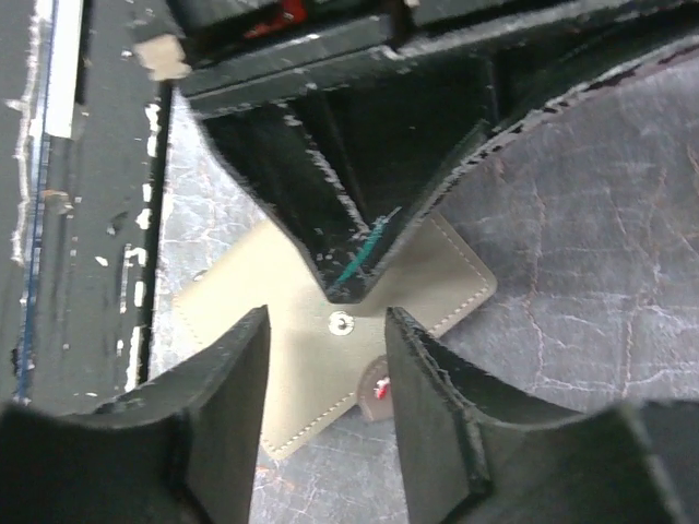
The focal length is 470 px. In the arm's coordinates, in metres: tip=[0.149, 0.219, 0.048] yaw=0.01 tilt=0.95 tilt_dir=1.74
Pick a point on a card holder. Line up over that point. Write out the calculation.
Card holder: pixel (438, 281)
Where the gripper would land: (349, 309)
Gap right in the image: about 0.034 m
Gap up in the image: about 0.012 m
Image right, in the arm's axes = (cos(yaw), sin(yaw)) = (cos(0.01), sin(0.01)) = (1.000, 0.010)
Image up, in the arm's axes = (-sin(yaw), cos(yaw)) = (-0.010, 1.000)
Move = gap right * image right + gap up * image up = 0.034 * (1.000, 0.010) + 0.012 * (-0.010, 1.000) = (0.034, 0.012) m
New position = tip + move = (0.149, 0.219) + (0.034, 0.012) = (0.183, 0.231) m
Length of the move = sqrt(0.034^2 + 0.012^2) = 0.036 m
Lined up before the move (within 0.02 m)? 0.036 >= 0.02, so no
